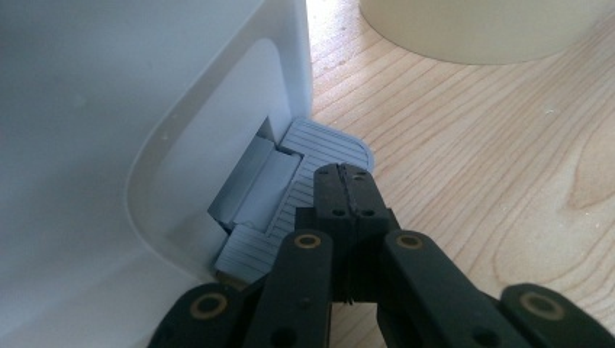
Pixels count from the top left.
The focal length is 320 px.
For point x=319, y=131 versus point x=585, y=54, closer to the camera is point x=319, y=131.
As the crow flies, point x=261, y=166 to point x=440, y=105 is 0.091m.
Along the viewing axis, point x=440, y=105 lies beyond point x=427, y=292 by 0.095m.
